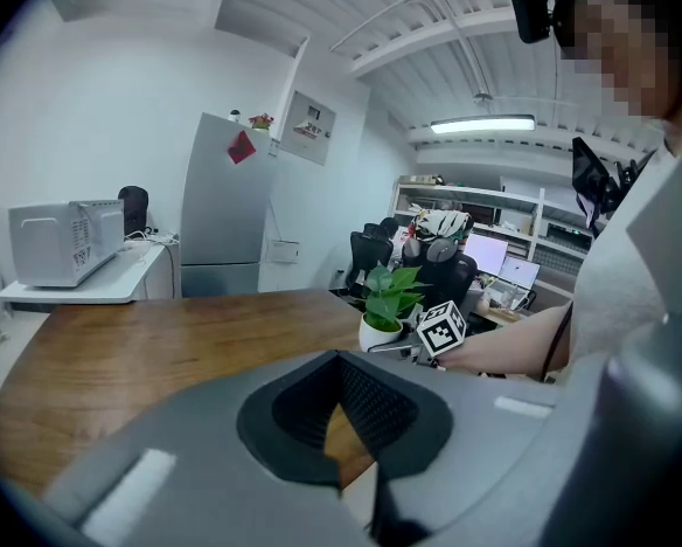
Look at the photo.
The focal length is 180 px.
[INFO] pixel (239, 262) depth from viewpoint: 1.0 m
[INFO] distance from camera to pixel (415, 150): 2.7 m
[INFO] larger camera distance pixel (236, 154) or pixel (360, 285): pixel (360, 285)
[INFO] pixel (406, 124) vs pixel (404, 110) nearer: pixel (404, 110)
